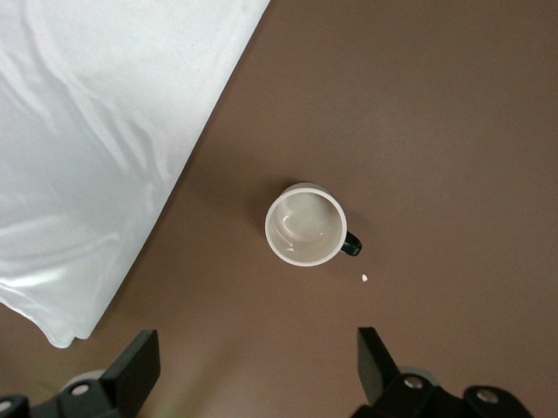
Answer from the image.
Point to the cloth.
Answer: 96,131
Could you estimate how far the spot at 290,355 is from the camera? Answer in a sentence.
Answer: It's about 52.0 centimetres away.
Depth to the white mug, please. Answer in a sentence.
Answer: The camera is 47.4 centimetres from the white mug.
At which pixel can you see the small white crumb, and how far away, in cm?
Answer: 364,278, 48.4 centimetres
